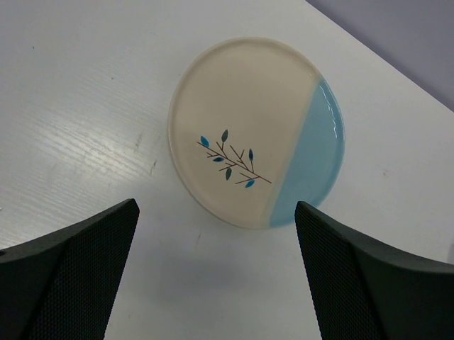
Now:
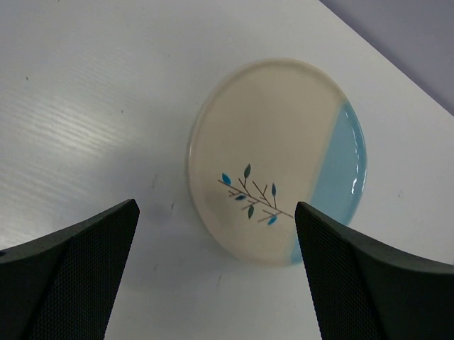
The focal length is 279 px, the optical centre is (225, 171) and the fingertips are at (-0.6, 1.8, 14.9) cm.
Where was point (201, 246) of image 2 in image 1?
[180, 202]
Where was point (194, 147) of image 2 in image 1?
[175, 111]
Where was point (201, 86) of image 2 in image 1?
[183, 59]
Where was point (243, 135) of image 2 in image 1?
[221, 103]
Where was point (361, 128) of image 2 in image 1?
[338, 104]
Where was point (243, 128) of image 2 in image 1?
[221, 97]
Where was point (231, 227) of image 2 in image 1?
[209, 186]
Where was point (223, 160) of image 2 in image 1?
[201, 124]
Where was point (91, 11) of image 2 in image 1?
out of view
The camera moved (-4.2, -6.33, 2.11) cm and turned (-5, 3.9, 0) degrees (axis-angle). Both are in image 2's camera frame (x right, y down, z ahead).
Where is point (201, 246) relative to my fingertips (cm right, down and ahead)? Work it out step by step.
Same point in image 1: (180, 202)
Lens distortion: small
Corrected for the turn = (180, 202) rotated by (5, -3.9, 0) degrees = (161, 178)
Parallax in y = 178 - 246 = -68 px
Pixels from centre = 178 - 171 = 7 px
Depth = (focal length * move down - pixels from centre * move ahead) / parallax = (279 * (-6.33) - 7 * 2.11) / (-68) = (-1766.07 - 14.77) / (-68) = -1780.84 / (-68) = 26.2 cm
Right of the camera = (x - centre x) * depth / focal length = (201 - 225) * 26.2 / 279 = -2.3 cm
Down from the camera = (y - centre y) * depth / focal length = (246 - 171) * 26.2 / 279 = 7.0 cm
Offset = (right, down, depth) - fingertips = (-2.3, 7.0, 26.2) - (-0.6, 1.8, 14.9) = (-1.7, 5.2, 11.3) cm
Between the fingers? no
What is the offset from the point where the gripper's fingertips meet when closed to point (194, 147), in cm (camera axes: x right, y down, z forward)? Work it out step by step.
Same point in image 1: (175, 111)
Lens distortion: small
Corrected for the turn = (175, 111) rotated by (5, -3.9, 0) degrees = (154, 84)
Parallax in y = 84 - 147 = -63 px
Pixels from centre = 84 - 171 = -87 px
Depth = (focal length * move down - pixels from centre * move ahead) / parallax = (279 * (-6.33) - (-87) * 2.11) / (-63) = (-1766.07 - (-183.57)) / (-63) = -1582.5 / (-63) = 25.1 cm
Right of the camera = (x - centre x) * depth / focal length = (194 - 225) * 25.1 / 279 = -2.8 cm
Down from the camera = (y - centre y) * depth / focal length = (147 - 171) * 25.1 / 279 = -2.2 cm
Offset = (right, down, depth) - fingertips = (-2.8, -2.2, 25.1) - (-0.6, 1.8, 14.9) = (-2.2, -4.0, 10.2) cm
Between the fingers? no
